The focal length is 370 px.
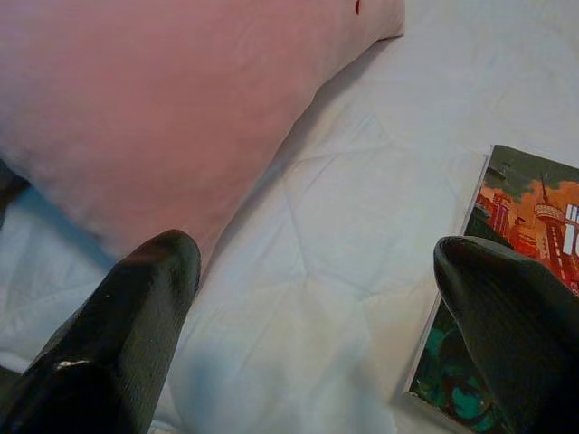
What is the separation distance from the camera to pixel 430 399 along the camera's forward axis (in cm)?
16.8

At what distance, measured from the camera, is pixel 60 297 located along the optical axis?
20.4 centimetres

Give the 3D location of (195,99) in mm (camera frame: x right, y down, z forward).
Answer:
(-43, -52, 165)

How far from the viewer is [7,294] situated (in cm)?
20.8

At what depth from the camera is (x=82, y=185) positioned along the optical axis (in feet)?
0.51

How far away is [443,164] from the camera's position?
25.5 centimetres

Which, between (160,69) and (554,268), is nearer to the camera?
(160,69)

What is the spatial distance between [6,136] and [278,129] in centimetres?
12.5

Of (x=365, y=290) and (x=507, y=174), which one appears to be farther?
(x=507, y=174)

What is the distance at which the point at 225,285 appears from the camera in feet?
0.65

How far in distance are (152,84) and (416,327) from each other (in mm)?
174

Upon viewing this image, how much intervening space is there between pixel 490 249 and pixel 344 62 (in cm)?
22.6

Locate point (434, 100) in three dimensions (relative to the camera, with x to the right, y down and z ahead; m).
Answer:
(0.122, -0.094, 0.306)

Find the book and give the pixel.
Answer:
[544,226]

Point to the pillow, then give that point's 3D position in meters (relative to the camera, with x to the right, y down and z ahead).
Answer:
[163, 100], at (-0.055, -0.048, 0.157)

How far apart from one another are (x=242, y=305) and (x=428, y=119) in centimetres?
20.5

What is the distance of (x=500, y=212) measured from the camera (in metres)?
0.23

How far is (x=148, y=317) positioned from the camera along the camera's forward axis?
67 millimetres
